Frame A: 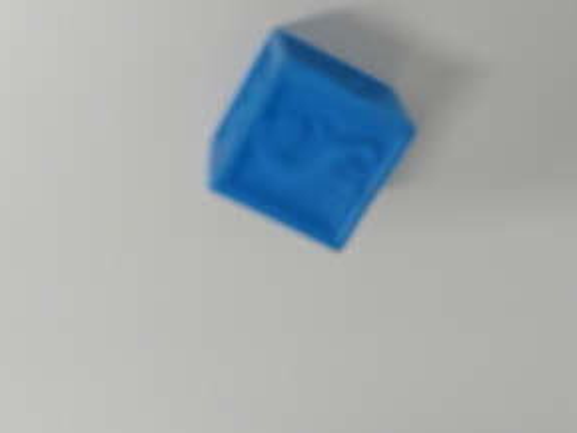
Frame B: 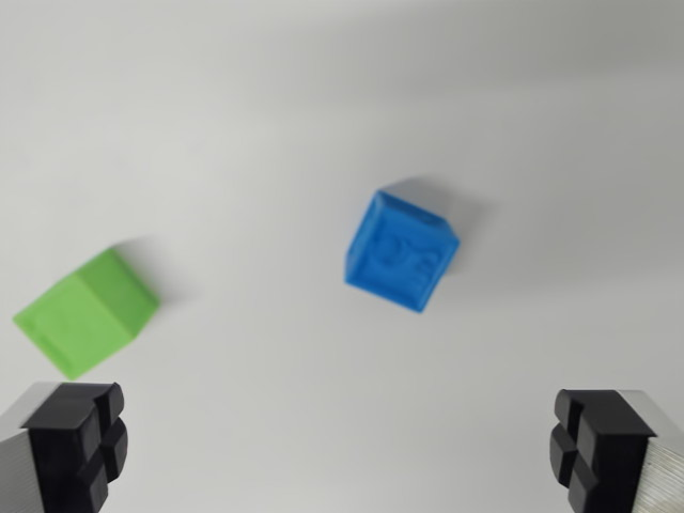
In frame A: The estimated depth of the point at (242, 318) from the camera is 42.7 cm.
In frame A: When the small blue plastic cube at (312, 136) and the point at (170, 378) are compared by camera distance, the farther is the point at (170, 378).
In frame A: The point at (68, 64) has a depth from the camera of 38.0 cm.
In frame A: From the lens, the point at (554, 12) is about 38.6 cm away.
